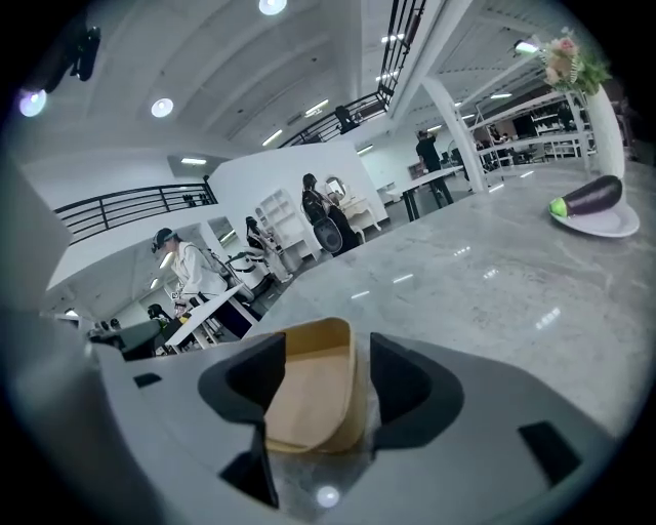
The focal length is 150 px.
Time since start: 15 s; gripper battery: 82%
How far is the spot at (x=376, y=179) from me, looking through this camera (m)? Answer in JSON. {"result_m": 4.91}
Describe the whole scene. A wide-angle view looks past a gripper with dark jaws holding a tan container above a glossy grey countertop. On the right of the counter are a plate with an eggplant on it and a white vase of flowers. Behind it is a big white room with tables, shelves, black railings and several people.
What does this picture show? A gripper holds a tan, open container over a grey marble-look surface in a large, bright indoor space with people in the background.
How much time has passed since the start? 15 seconds have passed since the start.
